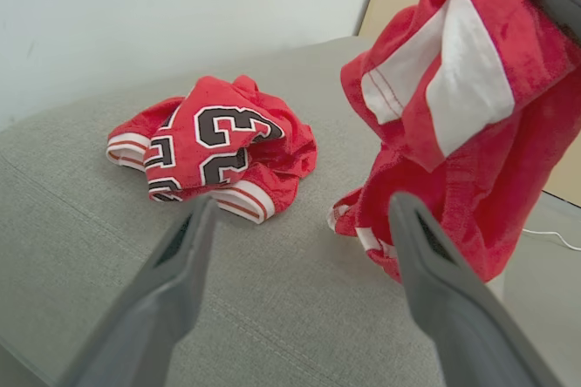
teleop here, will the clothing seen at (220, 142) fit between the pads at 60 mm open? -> No.
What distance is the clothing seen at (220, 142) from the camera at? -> 342 mm.
